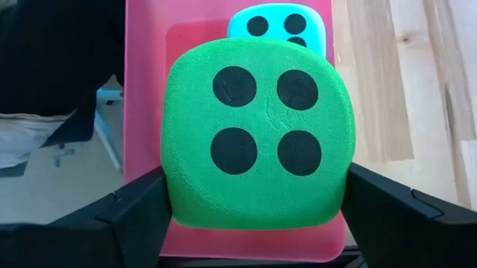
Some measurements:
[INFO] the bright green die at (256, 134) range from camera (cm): 8.9
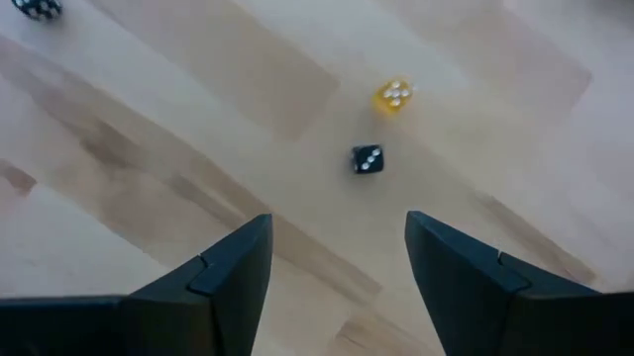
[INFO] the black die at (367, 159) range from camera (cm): 15.8
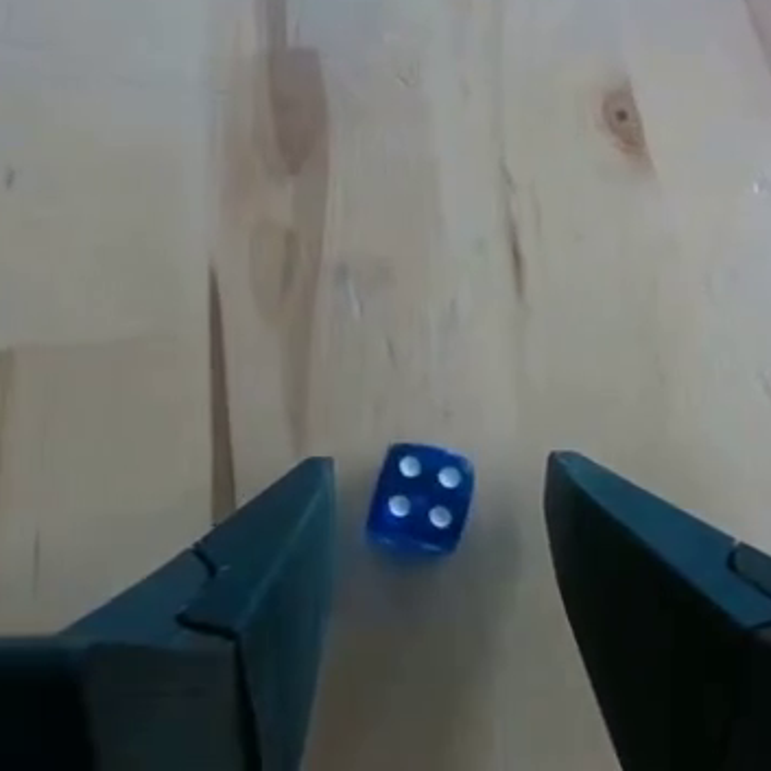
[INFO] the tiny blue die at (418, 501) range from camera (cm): 10.2
